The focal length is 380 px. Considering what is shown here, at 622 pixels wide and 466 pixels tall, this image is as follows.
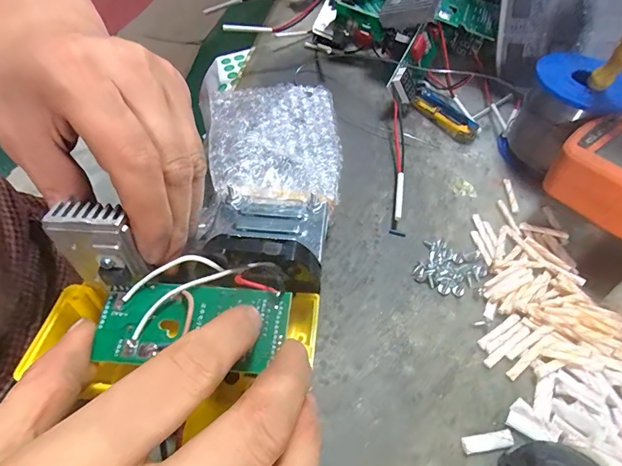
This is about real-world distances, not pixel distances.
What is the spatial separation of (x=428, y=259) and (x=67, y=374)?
7.06 inches

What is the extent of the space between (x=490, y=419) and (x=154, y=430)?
14.7 centimetres

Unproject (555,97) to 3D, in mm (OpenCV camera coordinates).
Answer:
(158, -87, 234)

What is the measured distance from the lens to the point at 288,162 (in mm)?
230

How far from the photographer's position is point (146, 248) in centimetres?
16.0

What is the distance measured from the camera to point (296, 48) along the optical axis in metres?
0.364

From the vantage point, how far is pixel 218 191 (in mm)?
220

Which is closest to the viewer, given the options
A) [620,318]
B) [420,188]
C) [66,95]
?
[66,95]

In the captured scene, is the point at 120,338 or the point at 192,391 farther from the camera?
the point at 120,338

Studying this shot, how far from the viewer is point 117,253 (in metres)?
0.156

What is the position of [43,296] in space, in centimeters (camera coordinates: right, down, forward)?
(-19.6, 4.7, 29.6)

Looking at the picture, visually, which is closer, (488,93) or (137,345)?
(137,345)

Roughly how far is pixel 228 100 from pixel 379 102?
124 millimetres

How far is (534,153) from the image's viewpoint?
0.263 meters

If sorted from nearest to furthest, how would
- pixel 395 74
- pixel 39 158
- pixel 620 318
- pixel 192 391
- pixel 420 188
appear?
pixel 192 391 → pixel 39 158 → pixel 620 318 → pixel 420 188 → pixel 395 74

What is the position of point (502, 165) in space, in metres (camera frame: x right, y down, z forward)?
(0.146, -0.051, 0.280)

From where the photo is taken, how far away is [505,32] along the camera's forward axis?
311 millimetres

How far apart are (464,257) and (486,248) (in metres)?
0.017

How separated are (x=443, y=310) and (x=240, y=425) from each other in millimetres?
137

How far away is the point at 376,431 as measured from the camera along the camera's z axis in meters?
0.168

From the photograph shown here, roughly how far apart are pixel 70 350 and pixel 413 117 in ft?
0.903

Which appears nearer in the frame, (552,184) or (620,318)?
(620,318)

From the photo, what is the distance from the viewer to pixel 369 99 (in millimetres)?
323
